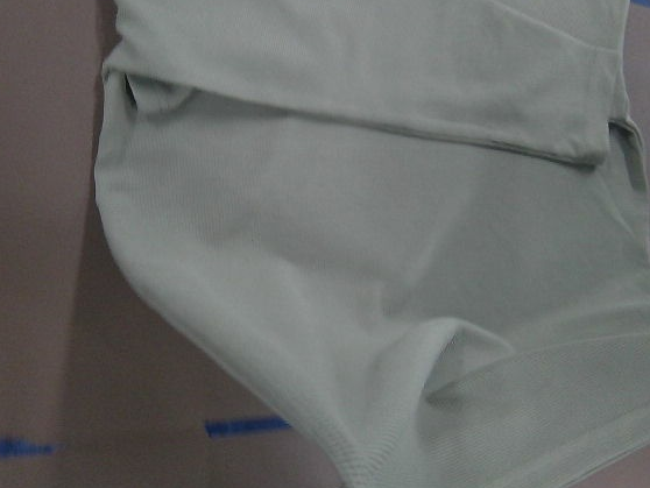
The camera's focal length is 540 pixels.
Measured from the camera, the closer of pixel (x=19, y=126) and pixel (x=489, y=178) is pixel (x=19, y=126).
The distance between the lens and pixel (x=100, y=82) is 0.38m.
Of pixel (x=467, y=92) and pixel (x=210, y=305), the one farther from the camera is pixel (x=467, y=92).
